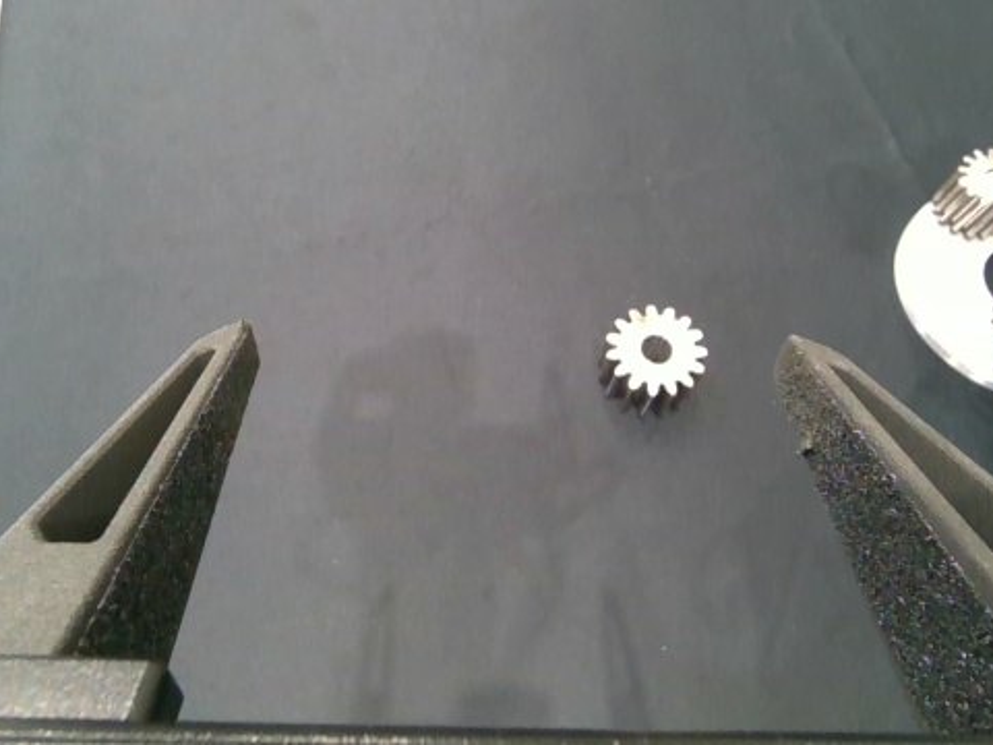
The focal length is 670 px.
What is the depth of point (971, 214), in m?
0.369
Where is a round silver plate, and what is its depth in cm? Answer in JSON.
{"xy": [946, 299], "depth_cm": 36.7}
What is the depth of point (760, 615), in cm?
31.2
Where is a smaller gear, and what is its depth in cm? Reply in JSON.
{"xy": [987, 193], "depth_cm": 36.1}
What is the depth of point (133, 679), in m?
0.061
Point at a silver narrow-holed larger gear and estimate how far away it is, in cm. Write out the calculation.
Position in the image: (652, 359)
Opposite edges: (625, 401), (677, 317)
Size in the image = √((677 - 625)² + (401 - 317)²) = 99 px
Real size ≈ 5.0 cm
Distance = focal length · real size / size in the image = 670 · 5.0 / 99 = 33.8 cm
